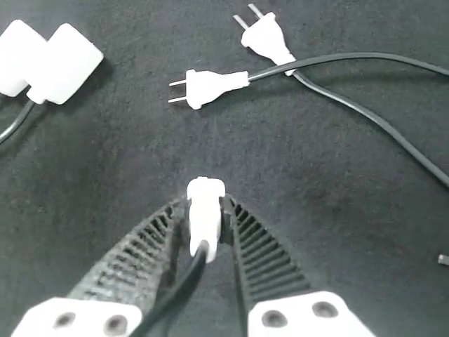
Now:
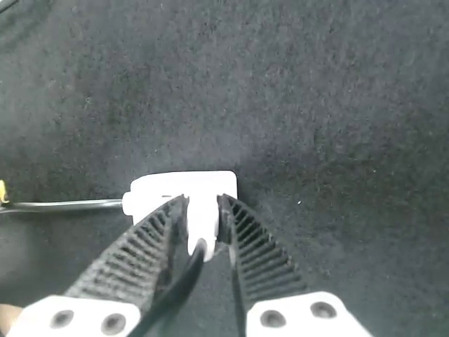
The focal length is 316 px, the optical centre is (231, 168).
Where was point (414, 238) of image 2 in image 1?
hidden
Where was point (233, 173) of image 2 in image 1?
hidden
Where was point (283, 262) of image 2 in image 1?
on the gripper
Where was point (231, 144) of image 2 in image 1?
hidden
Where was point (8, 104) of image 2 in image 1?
out of view
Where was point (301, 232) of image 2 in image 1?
[202, 296]
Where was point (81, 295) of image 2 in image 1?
on the gripper
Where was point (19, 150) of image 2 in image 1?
out of view
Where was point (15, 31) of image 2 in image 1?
out of view
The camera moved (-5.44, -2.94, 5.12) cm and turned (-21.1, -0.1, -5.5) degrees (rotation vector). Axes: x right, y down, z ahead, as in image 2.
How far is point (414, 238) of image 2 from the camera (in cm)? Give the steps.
Match in image 1: hidden, so can't triangulate
Depth ~ 14.4 cm
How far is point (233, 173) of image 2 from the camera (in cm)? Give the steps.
Match in image 1: hidden, so can't triangulate
Depth ~ 14.7 cm
